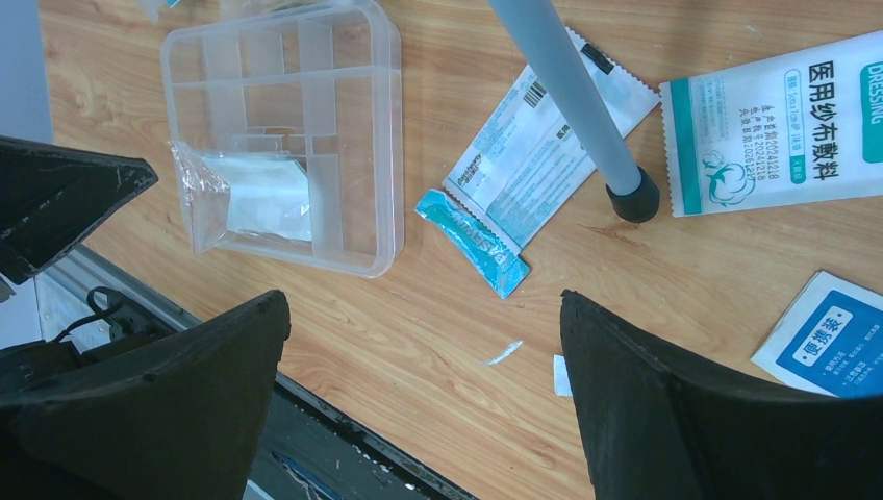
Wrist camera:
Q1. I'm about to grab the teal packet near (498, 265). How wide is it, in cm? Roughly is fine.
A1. About 2 cm.

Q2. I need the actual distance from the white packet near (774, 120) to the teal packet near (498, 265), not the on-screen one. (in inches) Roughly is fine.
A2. About 5 in.

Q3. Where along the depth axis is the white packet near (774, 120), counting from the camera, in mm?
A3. About 176 mm.

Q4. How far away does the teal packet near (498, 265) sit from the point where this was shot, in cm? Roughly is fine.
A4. About 25 cm.

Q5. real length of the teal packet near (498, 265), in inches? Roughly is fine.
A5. About 3 in.

